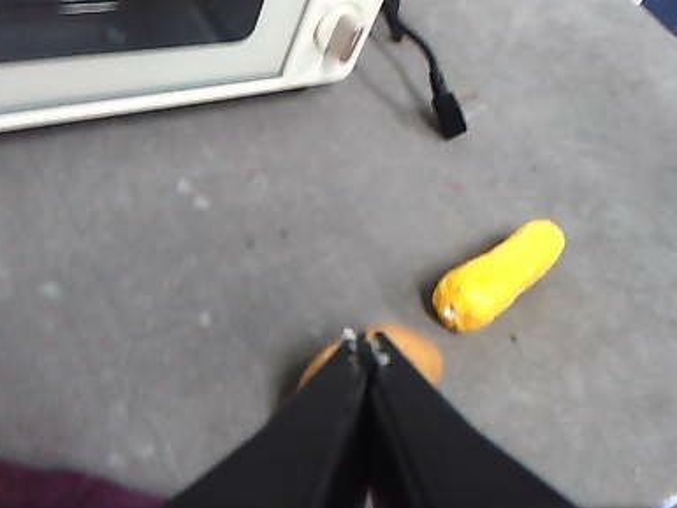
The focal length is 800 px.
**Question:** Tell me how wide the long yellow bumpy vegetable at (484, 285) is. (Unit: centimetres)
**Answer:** 3.5 centimetres

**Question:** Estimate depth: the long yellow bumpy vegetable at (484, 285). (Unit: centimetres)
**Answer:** 49.7 centimetres

